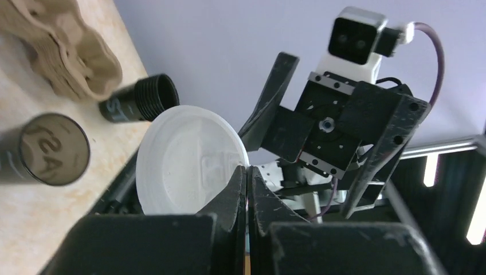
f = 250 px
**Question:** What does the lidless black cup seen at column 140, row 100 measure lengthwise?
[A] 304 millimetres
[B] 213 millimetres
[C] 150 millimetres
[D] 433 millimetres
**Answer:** C

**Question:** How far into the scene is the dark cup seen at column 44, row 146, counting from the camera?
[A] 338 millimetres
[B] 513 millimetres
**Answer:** A

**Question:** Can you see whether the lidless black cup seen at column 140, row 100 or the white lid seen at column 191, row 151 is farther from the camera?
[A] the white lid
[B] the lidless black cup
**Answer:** B

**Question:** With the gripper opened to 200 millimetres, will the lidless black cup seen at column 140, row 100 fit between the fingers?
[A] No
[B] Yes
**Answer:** B

